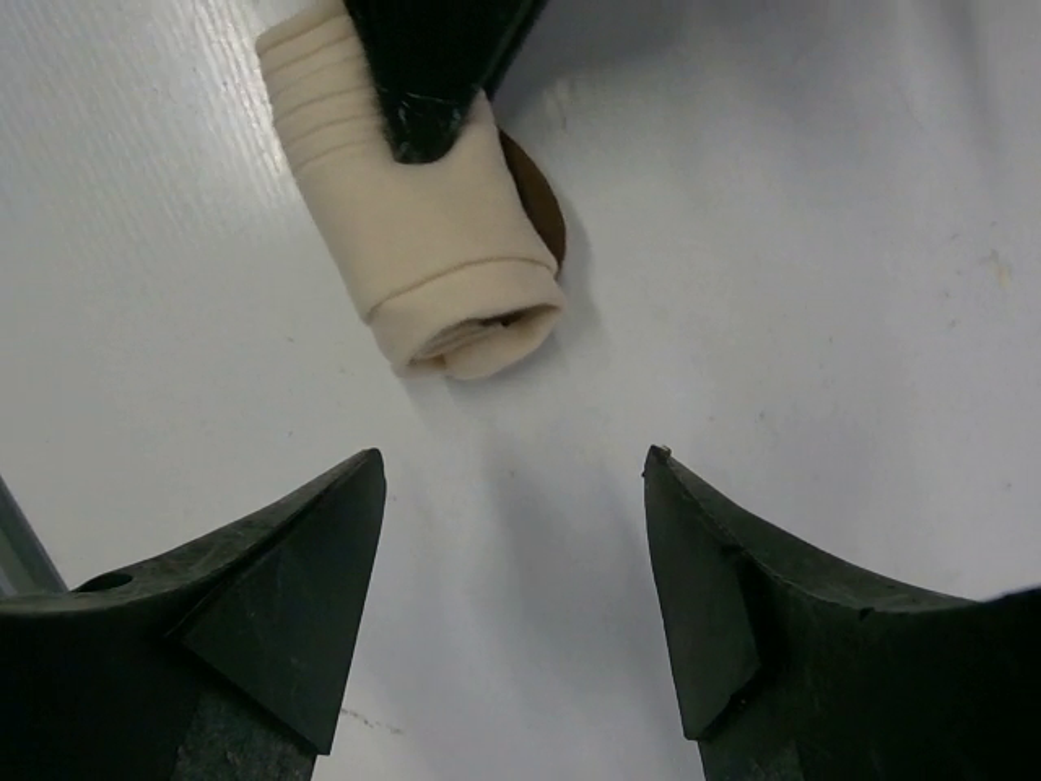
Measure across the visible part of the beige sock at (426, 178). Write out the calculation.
Physical size ≈ 5.3 cm
Edges: (318, 224), (499, 147)
Size in the image = √((499 − 318)² + (224 − 147)²) = 197 px
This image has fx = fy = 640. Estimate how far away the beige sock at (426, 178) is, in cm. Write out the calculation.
Depth = focal length × physical size / size in the image = 640 × 5.3 / 197 = 17.2 cm
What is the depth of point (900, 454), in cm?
22.2
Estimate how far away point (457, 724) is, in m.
0.240
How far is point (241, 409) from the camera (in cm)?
21.2
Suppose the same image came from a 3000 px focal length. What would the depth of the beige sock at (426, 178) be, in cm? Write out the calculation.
Depth = focal length × physical size / size in the image = 3000 × 5.3 / 197 = 80.7 cm
